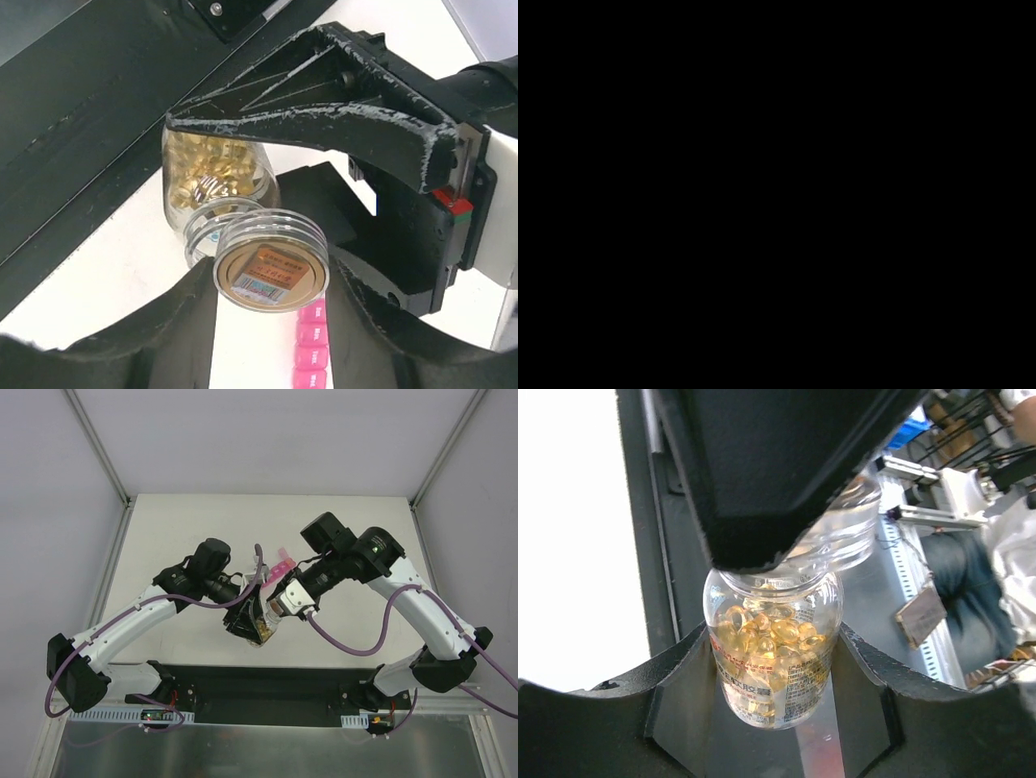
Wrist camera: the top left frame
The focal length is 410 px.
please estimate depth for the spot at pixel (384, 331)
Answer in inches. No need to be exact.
That's 3 inches.
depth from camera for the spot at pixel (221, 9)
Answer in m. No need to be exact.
0.47 metres or so.
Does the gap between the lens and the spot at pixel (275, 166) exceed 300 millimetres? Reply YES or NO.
YES.
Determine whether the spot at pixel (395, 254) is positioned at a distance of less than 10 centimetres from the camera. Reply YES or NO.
NO.
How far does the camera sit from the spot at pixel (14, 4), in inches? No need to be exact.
I'd estimate 16 inches.
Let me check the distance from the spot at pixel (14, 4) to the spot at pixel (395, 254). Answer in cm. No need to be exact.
Roughly 42 centimetres.
